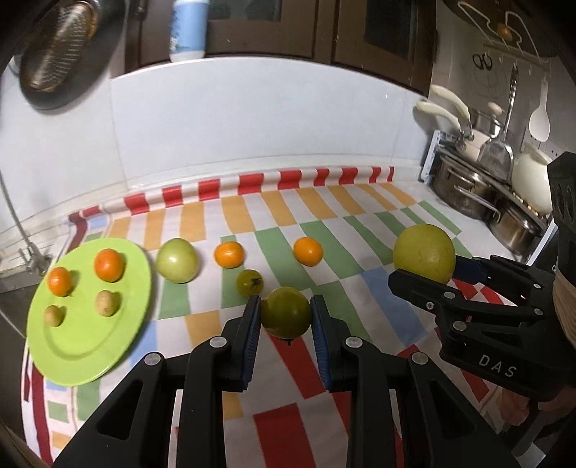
How much distance lies between the spot at pixel (114, 306) and the small green fruit located at (285, 312), point to point?
(A) 4.3 inches (B) 14.5 inches (C) 26.5 inches (D) 7.9 inches
-> D
Can you measure the spot at pixel (399, 167) to the spot at pixel (304, 270)?
(A) 16.5 inches (B) 34.0 inches
-> A
Determine whether the small green fruit located at (285, 312) or the spot at pixel (459, 142) is closer to the camera.
(A) the spot at pixel (459, 142) (B) the small green fruit located at (285, 312)
-> B
Let me know the depth of the spot at pixel (286, 161).
(A) 15.7 inches (B) 26.3 inches
-> A
Is the camera closer to the spot at pixel (114, 306) than to the spot at pixel (447, 210)?
(A) No (B) Yes
-> B
Does the spot at pixel (399, 167) sit beyond the 10 inches mark from the camera?
(A) Yes (B) No
-> A
